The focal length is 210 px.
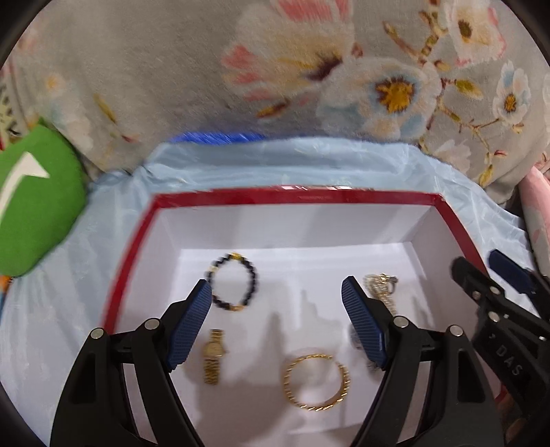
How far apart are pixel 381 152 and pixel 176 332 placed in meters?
0.362

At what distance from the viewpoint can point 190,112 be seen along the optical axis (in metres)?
0.288

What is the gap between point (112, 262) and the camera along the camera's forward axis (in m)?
0.224

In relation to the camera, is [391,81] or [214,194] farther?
[391,81]

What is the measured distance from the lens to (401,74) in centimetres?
21.2

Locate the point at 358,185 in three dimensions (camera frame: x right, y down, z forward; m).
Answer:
(0.124, -0.056, 0.294)

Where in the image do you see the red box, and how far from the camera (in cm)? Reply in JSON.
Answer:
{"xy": [309, 198], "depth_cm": 19.9}

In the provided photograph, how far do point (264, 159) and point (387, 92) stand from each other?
224 mm

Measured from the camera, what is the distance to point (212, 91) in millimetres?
260

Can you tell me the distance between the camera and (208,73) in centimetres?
23.3

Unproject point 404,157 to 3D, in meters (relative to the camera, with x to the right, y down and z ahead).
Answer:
(0.230, -0.116, 0.314)

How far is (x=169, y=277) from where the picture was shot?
0.211 meters

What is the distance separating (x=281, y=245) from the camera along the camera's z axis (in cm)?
25.0

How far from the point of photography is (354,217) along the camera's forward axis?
0.219 metres

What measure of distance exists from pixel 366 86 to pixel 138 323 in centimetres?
39.9

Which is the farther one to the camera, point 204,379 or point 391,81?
point 391,81

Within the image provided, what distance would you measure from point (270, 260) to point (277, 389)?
0.467ft
